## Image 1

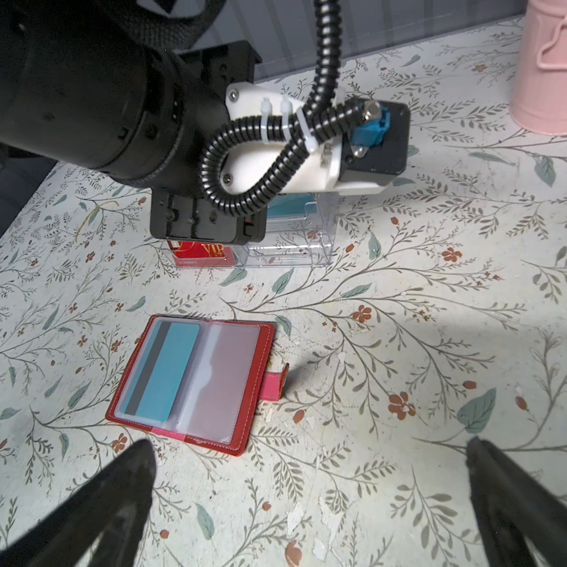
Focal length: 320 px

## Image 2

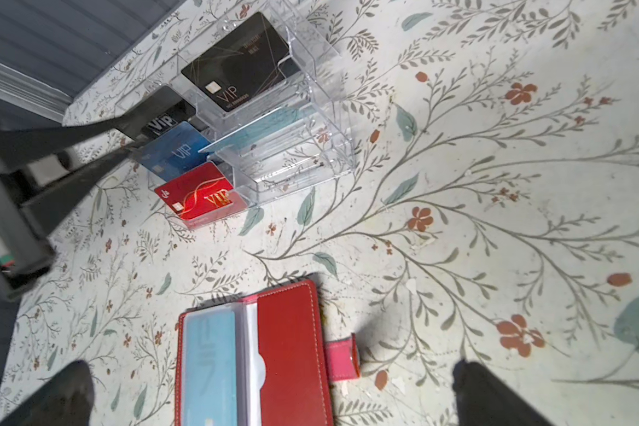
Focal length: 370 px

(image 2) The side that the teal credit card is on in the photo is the left.
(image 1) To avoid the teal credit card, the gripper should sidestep right.
